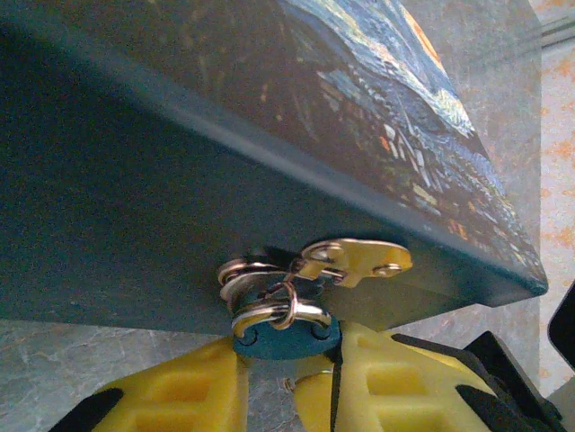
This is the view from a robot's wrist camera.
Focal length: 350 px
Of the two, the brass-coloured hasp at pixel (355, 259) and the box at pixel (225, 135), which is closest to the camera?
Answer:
Looks like the box.
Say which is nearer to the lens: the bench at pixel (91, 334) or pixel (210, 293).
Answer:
Pixel (210, 293), I think.
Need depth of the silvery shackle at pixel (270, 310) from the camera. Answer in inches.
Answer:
About 3.0 inches.
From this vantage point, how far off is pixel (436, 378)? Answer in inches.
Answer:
Maybe 2.6 inches.
